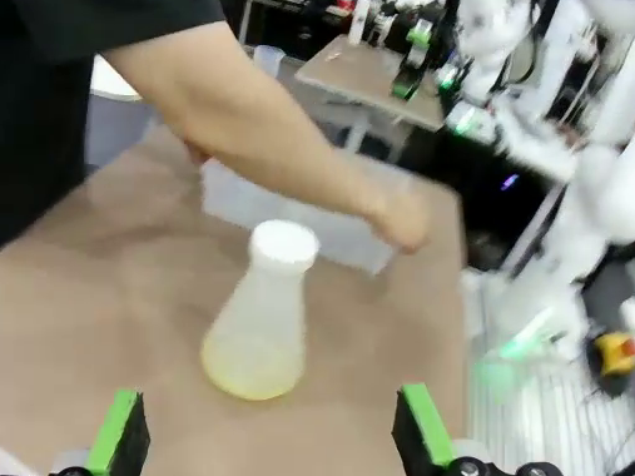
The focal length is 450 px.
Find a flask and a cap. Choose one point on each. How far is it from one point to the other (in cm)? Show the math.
Flask: pixel (253, 348), depth: about 39.4 cm
Cap: pixel (287, 244), depth: about 35.1 cm
Difference across the image: about 9.3 cm
Depth difference = 39.4 - 35.1 = 4.3 cm
Total distance = sqrt(difference across the image^2 + depth difference^2) = sqrt(9.3^2 + 4.3^2) = 10.2 cm
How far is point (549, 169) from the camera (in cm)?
155.2
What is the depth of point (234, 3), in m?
4.014
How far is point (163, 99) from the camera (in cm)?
39.7
